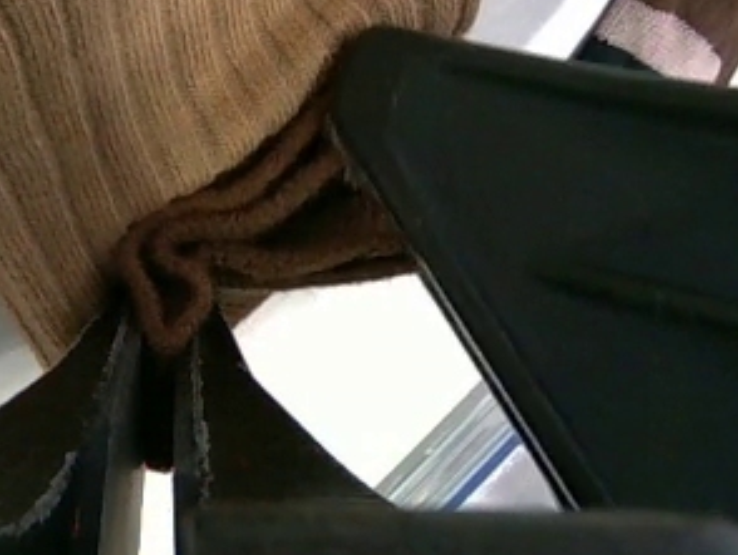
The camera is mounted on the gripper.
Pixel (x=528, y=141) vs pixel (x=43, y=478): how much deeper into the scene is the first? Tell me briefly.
4.2cm, approximately.
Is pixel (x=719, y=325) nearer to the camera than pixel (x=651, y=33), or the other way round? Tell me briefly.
Looks like pixel (x=719, y=325).
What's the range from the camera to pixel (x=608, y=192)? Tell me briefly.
The camera is 11.7cm from pixel (x=608, y=192).
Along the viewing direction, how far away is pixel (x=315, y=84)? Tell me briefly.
Depth: 12.8cm.
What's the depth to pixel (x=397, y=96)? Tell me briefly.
Roughly 12.2cm.
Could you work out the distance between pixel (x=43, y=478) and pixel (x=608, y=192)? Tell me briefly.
About 7.1cm.
